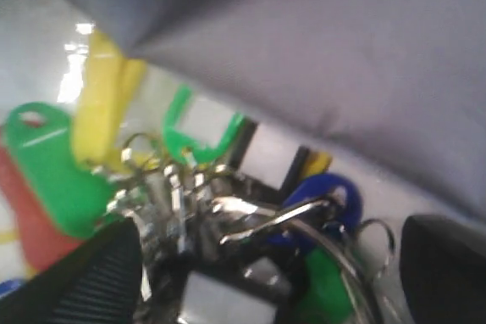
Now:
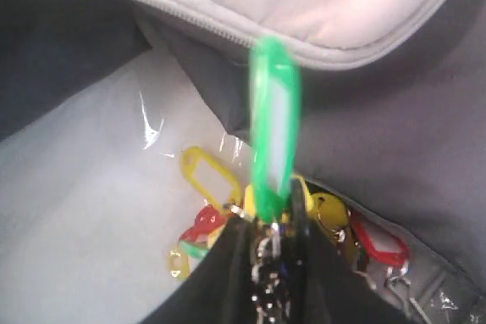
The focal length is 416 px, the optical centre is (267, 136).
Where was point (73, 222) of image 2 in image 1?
out of view
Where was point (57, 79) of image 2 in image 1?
out of view
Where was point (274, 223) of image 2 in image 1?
moved
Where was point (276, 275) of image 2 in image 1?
moved
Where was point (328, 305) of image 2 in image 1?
on the gripper
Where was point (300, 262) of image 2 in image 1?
on the gripper
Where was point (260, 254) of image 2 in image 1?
moved
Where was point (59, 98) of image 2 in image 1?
out of view
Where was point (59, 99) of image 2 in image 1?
out of view
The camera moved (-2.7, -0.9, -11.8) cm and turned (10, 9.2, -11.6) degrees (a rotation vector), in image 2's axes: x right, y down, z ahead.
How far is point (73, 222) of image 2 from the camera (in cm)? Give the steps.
Match in image 1: out of view, so can't triangulate
Estimated depth: about 22.7 cm
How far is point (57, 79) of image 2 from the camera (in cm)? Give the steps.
Match in image 1: out of view, so can't triangulate
Estimated depth: about 20.1 cm
